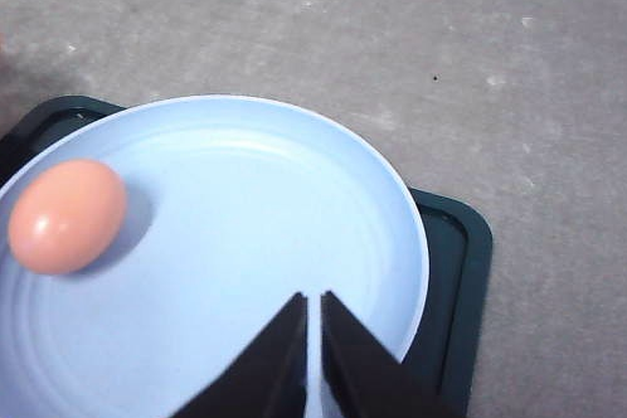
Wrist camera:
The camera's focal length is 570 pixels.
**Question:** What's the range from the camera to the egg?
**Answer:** Roughly 240 mm

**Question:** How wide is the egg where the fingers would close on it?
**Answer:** Roughly 55 mm

